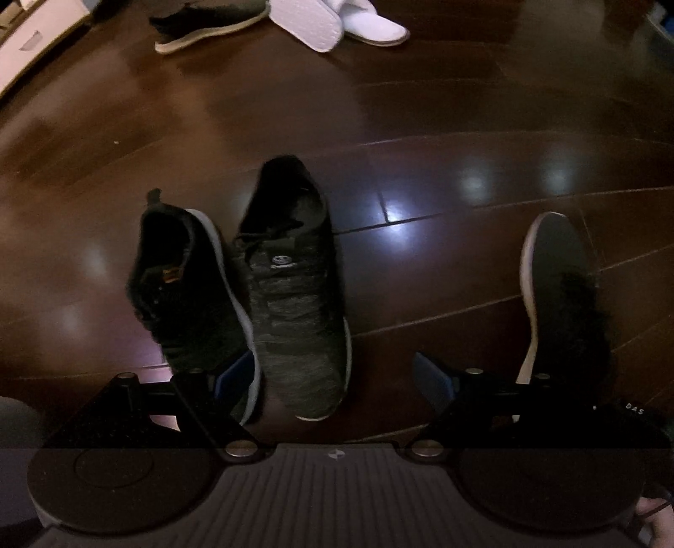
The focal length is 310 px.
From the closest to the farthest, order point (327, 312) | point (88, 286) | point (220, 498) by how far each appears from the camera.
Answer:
point (220, 498), point (327, 312), point (88, 286)

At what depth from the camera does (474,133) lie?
0.41 m

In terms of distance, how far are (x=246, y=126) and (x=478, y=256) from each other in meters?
0.39

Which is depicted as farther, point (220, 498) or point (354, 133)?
point (354, 133)

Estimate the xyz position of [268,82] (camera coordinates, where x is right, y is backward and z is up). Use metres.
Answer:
(-0.118, -0.445, 0.336)

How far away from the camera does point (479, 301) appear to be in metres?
0.37

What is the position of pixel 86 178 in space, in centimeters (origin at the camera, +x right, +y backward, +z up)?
(-48.9, -44.1, 20.3)

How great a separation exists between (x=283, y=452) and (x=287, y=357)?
10.09 inches

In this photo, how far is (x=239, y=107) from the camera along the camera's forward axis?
0.44m

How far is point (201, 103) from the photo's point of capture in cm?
44.7

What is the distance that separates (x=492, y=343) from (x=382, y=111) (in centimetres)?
36.1

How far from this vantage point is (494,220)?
0.39m

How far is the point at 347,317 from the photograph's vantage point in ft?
1.22

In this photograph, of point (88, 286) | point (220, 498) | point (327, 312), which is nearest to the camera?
point (220, 498)

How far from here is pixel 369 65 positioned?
1.444 feet

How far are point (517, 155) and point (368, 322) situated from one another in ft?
1.12

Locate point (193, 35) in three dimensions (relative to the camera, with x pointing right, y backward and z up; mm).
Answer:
(-302, -451, 516)

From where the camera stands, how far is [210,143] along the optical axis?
42.9 cm

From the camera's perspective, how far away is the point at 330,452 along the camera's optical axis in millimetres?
61

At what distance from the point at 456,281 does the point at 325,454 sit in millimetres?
350

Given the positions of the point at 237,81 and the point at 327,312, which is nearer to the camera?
the point at 327,312

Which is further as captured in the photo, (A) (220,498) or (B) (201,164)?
(B) (201,164)

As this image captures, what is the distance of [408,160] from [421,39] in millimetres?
302
